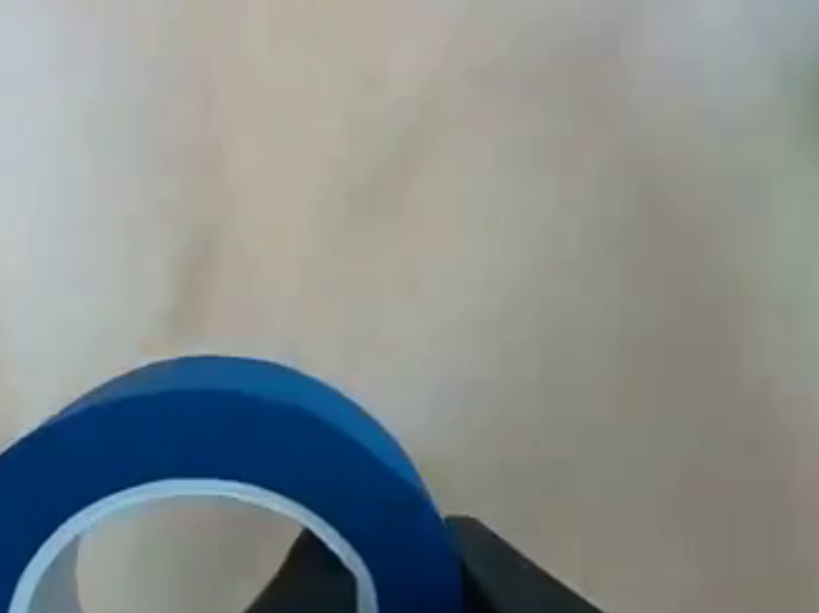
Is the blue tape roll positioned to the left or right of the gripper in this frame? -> left
